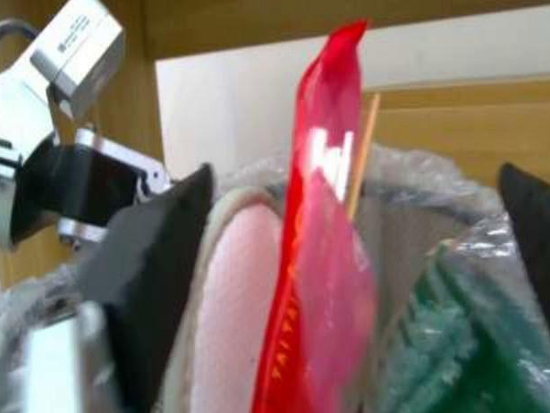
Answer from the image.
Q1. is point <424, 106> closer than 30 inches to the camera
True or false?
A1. true

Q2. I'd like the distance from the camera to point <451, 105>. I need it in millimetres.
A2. 377

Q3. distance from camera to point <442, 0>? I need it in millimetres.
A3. 654

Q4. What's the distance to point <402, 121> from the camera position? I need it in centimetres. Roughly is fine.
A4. 40

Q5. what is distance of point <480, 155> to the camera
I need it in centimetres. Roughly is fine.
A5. 37

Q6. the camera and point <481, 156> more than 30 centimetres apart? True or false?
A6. true

